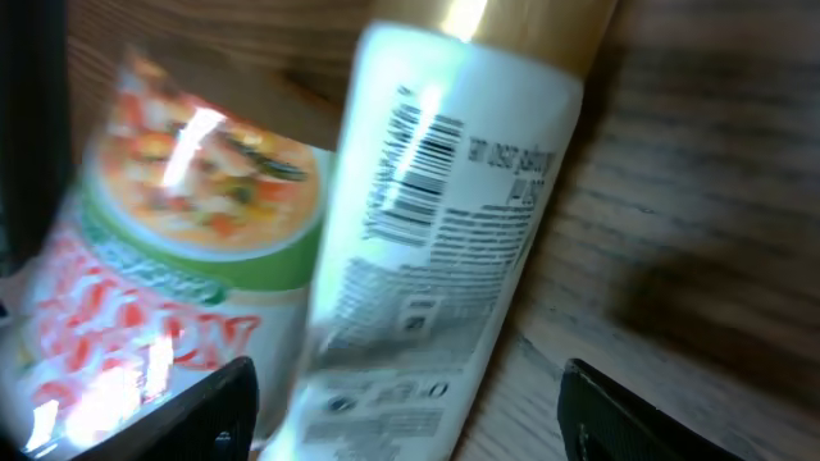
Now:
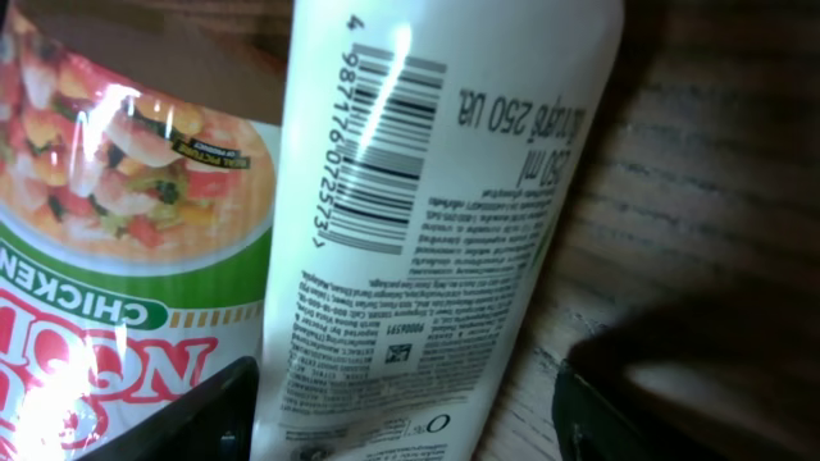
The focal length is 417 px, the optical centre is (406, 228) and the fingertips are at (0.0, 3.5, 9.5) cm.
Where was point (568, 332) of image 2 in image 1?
[544, 323]
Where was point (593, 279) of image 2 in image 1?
[563, 279]
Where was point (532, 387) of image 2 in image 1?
[515, 370]
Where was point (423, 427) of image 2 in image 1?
[427, 391]
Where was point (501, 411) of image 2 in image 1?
[489, 392]
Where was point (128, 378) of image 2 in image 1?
[188, 345]
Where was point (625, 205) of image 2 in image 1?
[589, 223]
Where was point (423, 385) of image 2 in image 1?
[429, 354]
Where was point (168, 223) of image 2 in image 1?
[239, 220]
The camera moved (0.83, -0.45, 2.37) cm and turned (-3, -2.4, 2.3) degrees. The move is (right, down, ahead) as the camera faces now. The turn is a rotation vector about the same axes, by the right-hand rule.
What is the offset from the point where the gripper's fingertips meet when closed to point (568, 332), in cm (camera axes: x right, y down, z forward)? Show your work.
Same point in image 1: (544, 323)
Lens distortion: small
Corrected for the turn = (544, 323) rotated by (3, 2.4, -2.3) degrees = (565, 296)
Disparity in y = 296 - 332 = -36 px
Pixels from centre = 296 - 228 = 68 px
Depth = (focal length · move down - pixels from centre · move ahead) / disparity = (417 · (-0.45) - 68 · 2.37) / (-36) = (-187.65 - 161.16) / (-36) = -348.81 / (-36) = 9.7 cm
Right of the camera = (x - centre x) · depth / focal length = (568 - 406) · 9.7 / 417 = 3.8 cm
Down from the camera = (y - centre y) · depth / focal length = (332 - 228) · 9.7 / 417 = 2.4 cm
From the fingertips = (right, down, depth) - fingertips = (3.8, 2.4, 9.7) - (0.0, 3.5, 9.5) = (3.8, -1.1, 0.2) cm
Is that point where the fingertips would close? maybe
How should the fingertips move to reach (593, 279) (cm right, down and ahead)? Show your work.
Same point in image 1: (563, 279)
Lens distortion: small
Corrected for the turn = (563, 279) rotated by (3, 2.4, -2.3) degrees = (584, 251)
Disparity in y = 251 - 279 = -28 px
Pixels from centre = 251 - 228 = 23 px
Depth = (focal length · move down - pixels from centre · move ahead) / disparity = (417 · (-0.45) - 23 · 2.37) / (-28) = (-187.65 - 54.51) / (-28) = -242.16 / (-28) = 8.6 cm
Right of the camera = (x - centre x) · depth / focal length = (593 - 406) · 8.6 / 417 = 3.9 cm
Down from the camera = (y - centre y) · depth / focal length = (279 - 228) · 8.6 / 417 = 1.1 cm
From the fingertips = (right, down, depth) - fingertips = (3.9, 1.1, 8.6) - (0.0, 3.5, 9.5) = (3.9, -2.4, -0.9) cm
Is that point where the fingertips would close? no
